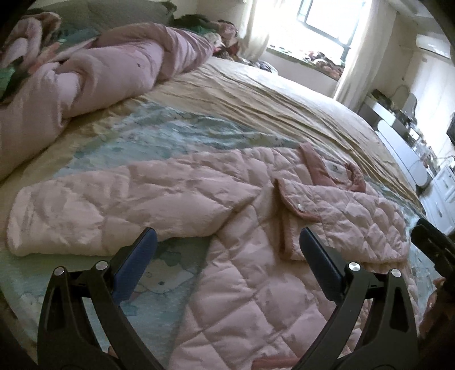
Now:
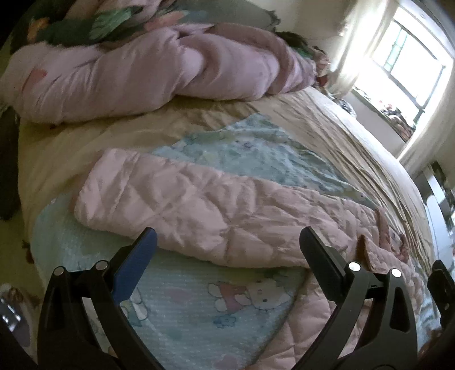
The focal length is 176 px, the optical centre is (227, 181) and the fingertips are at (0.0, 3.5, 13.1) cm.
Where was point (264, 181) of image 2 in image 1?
[140, 163]
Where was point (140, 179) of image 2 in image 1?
[39, 203]
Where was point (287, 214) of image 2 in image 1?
[157, 186]
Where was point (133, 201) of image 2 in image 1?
[34, 223]
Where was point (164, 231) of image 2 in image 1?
[52, 238]
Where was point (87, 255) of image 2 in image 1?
[26, 280]
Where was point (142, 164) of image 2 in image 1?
[40, 191]
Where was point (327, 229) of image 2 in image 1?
[210, 186]
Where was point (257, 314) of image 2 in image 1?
[156, 299]
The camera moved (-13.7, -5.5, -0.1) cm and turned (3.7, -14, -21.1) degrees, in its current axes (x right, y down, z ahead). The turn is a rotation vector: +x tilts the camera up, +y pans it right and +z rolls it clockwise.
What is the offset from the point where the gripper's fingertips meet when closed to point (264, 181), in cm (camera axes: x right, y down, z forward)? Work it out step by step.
Same point in image 1: (140, 163)
Lens distortion: too large to triangulate
Depth by eye ≈ 32.1 cm
Right of the camera ≈ 6.9 cm
Down from the camera ≈ -0.1 cm
From the fingertips = (right, down, depth) − fingertips = (6.9, -0.1, 32.1) − (0.0, 3.5, 13.1) = (6.9, -3.6, 19.0) cm
Between the fingers? no
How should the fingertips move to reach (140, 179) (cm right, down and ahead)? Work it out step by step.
Same point in image 1: (39, 203)
Lens distortion: too large to triangulate
Depth by eye ≈ 23.4 cm
Right of the camera ≈ -12.6 cm
Down from the camera ≈ -0.3 cm
From the fingertips = (right, down, depth) − fingertips = (-12.6, -0.3, 23.4) − (0.0, 3.5, 13.1) = (-12.6, -3.8, 10.3) cm
Between the fingers? no
